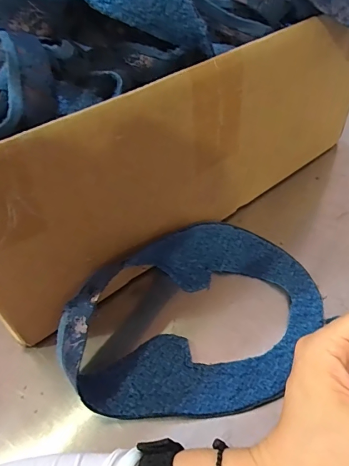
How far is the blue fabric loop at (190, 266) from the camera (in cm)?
33.4
